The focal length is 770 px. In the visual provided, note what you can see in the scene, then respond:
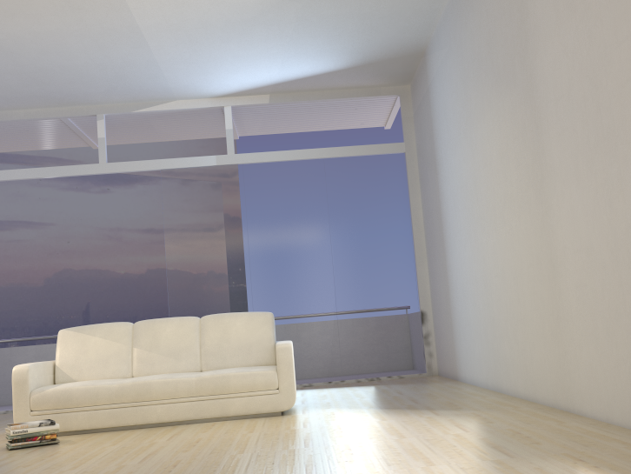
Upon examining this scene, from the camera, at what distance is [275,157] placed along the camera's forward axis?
31.0ft

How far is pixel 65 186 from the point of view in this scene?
14.3 m

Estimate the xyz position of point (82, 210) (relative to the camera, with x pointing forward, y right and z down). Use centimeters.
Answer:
(1444, -432, -48)

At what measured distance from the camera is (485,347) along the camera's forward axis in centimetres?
670

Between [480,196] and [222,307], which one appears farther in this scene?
[222,307]

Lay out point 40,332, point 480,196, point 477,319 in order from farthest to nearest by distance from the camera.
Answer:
point 40,332 > point 477,319 > point 480,196

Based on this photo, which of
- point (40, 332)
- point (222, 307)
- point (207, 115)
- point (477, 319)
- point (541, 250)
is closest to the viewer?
point (541, 250)

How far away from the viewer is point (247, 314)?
6764 mm

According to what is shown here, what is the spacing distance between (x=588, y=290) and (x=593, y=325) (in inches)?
7.6

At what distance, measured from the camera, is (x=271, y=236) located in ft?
30.7

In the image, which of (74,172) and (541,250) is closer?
(541,250)

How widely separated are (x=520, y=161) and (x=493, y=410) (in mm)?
1711

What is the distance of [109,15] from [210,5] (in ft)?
2.98

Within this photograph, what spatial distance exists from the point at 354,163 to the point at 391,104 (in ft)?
3.72

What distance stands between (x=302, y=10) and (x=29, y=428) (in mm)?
4280

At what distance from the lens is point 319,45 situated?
317 inches

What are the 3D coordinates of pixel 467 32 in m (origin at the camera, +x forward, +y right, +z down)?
(6.51, 1.29, -1.73)

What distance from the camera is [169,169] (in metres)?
9.43

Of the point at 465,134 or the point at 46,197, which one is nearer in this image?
the point at 465,134

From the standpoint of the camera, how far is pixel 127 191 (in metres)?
15.1

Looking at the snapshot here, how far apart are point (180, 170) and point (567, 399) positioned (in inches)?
236

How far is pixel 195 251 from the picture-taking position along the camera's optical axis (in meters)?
9.32

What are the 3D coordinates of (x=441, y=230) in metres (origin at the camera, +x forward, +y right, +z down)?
(8.30, 1.36, -0.07)
